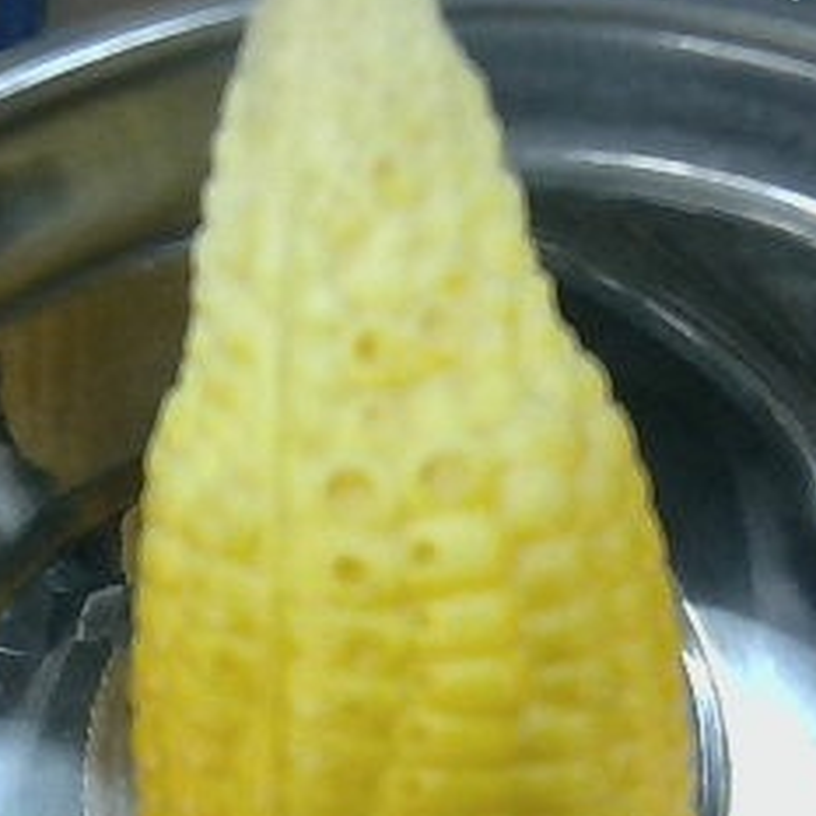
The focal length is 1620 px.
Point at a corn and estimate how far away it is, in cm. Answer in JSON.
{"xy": [415, 716], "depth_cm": 11.7}
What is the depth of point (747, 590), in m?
0.255
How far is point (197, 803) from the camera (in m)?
0.124
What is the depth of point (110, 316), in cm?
17.4
